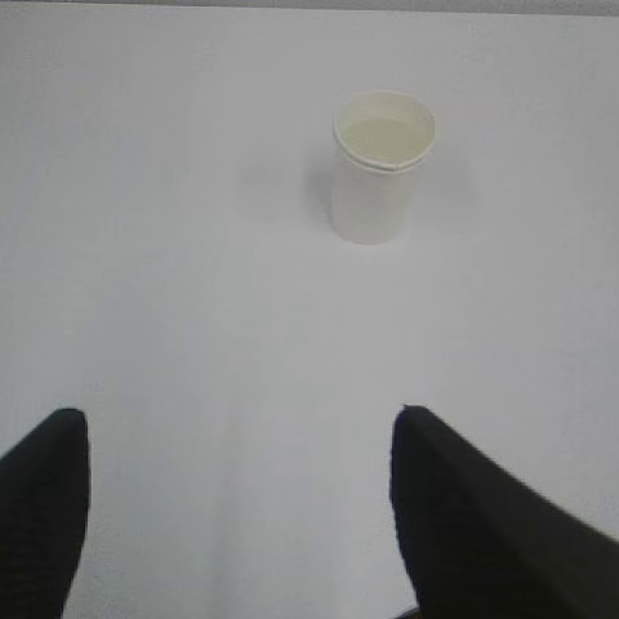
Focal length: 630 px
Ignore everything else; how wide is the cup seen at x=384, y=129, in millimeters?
45 mm
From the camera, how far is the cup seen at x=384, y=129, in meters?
0.345 m
